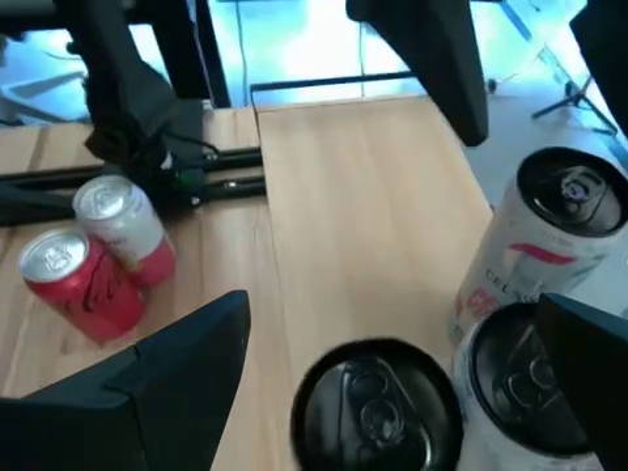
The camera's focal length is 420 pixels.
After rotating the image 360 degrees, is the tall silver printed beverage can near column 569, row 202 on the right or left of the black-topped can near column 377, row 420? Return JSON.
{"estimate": "right"}

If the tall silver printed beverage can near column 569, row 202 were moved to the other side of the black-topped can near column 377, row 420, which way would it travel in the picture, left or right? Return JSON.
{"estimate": "left"}

